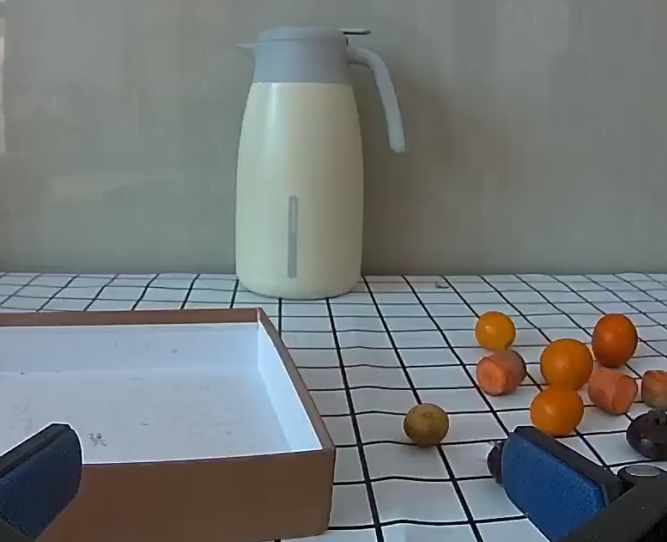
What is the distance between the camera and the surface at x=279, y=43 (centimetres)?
60.7 cm
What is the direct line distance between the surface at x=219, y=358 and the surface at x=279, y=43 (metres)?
0.325 m
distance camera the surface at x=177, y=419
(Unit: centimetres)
38.2 cm
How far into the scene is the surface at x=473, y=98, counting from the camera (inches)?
29.0 in
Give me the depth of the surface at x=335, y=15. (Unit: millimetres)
704 mm
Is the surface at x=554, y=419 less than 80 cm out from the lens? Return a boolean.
true
